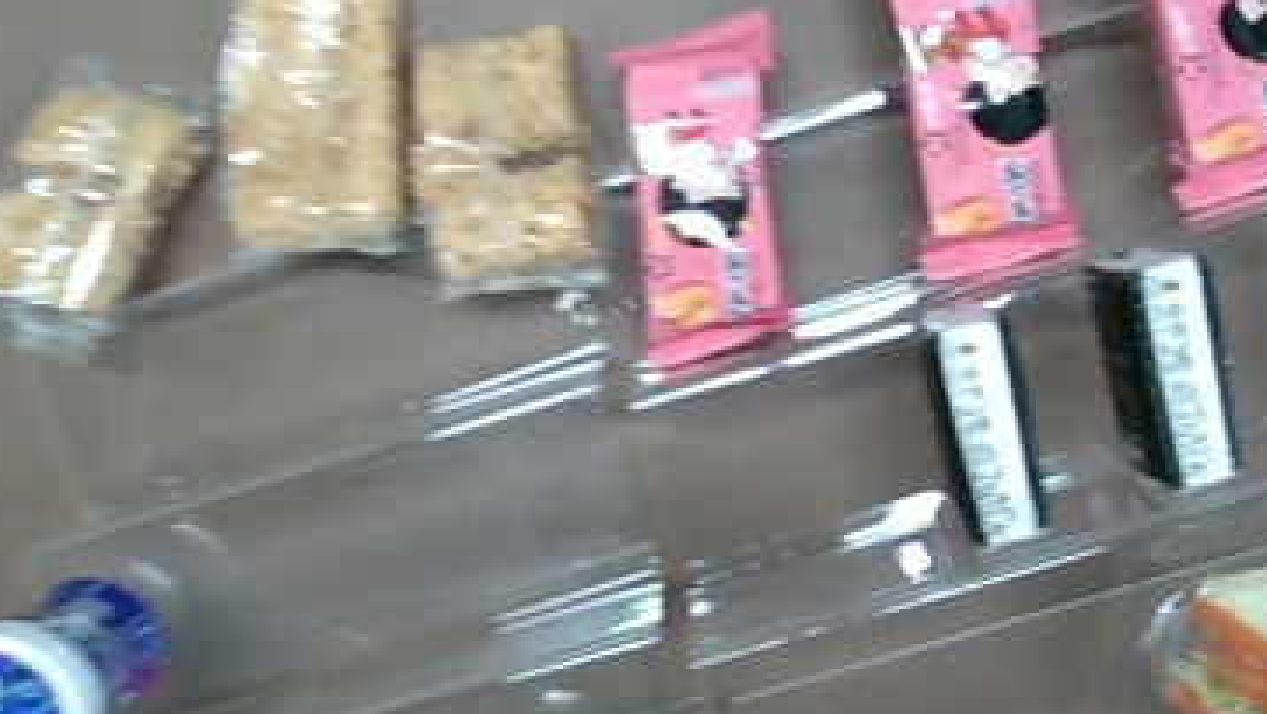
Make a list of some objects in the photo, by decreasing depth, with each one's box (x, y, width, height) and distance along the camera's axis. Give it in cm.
- clear plastic container: [24, 360, 634, 354], 59.2 cm
- clear plastic container: [21, 266, 585, 252], 57.8 cm
- wrapped cracker bar: [413, 24, 193, 270], 51.1 cm
- pink snack packet: [612, 10, 179, 361], 48.5 cm

